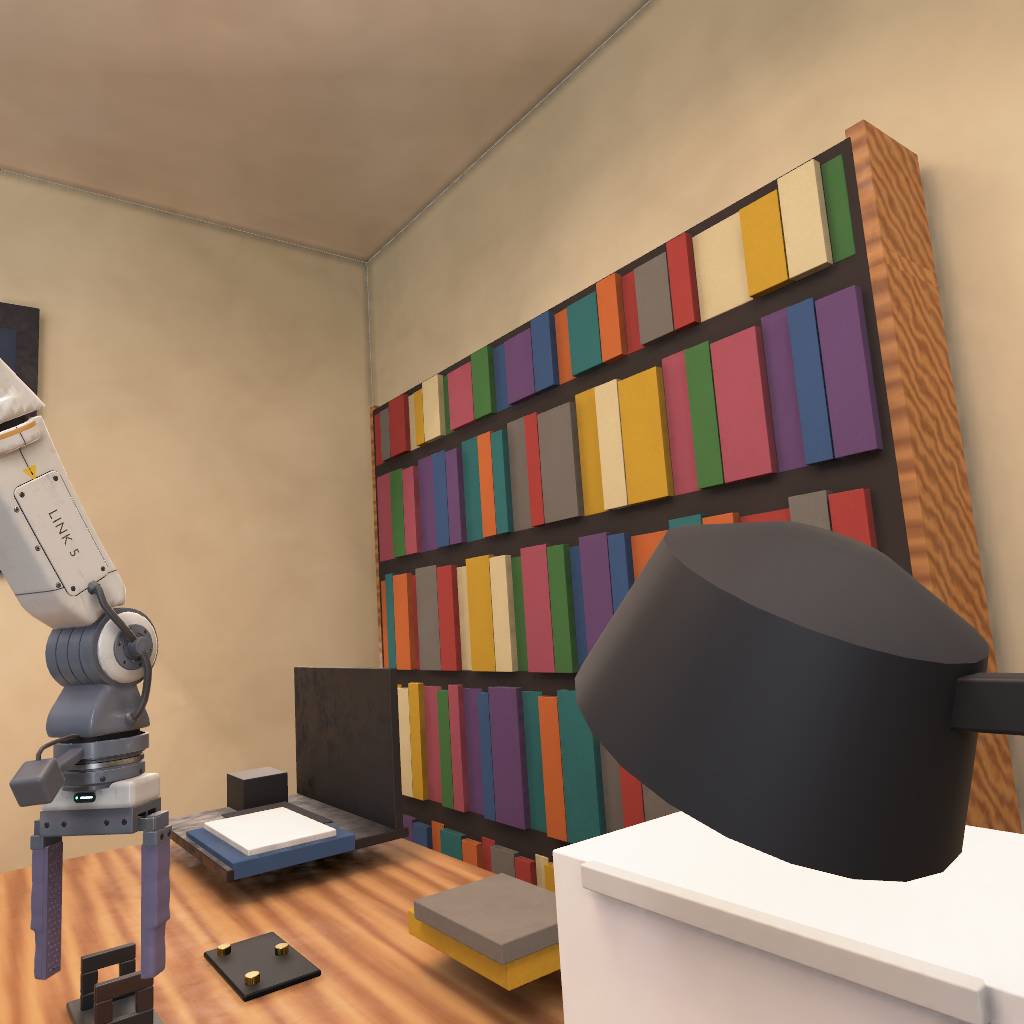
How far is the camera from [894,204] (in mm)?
1494

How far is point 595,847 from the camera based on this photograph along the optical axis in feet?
2.298

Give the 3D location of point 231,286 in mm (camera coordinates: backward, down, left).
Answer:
(-3376, -1007, 1253)

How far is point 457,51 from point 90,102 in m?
1.269

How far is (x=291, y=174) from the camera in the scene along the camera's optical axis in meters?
3.050

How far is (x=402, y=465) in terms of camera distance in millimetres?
2903

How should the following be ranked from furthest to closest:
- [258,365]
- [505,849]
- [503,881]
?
[258,365] > [505,849] > [503,881]

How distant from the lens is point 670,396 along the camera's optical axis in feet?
6.013

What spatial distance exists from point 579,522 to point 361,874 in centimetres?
105.3

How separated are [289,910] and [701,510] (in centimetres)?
115.5

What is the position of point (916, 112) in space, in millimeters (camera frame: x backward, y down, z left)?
(-1648, -871, -882)

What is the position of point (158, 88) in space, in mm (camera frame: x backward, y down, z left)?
(-2532, -1419, 1184)

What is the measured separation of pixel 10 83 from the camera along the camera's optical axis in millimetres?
2467

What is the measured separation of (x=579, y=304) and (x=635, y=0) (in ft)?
3.364

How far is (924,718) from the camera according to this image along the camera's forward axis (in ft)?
0.903

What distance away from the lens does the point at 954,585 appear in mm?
1393

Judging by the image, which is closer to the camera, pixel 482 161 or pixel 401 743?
pixel 401 743

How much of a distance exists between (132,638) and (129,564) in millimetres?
2625

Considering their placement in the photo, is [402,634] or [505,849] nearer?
[505,849]

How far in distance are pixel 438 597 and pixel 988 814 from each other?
1.702 meters

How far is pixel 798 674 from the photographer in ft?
0.901

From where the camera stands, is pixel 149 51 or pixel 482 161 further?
pixel 482 161

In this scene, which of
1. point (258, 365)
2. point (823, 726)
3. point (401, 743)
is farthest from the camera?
point (258, 365)
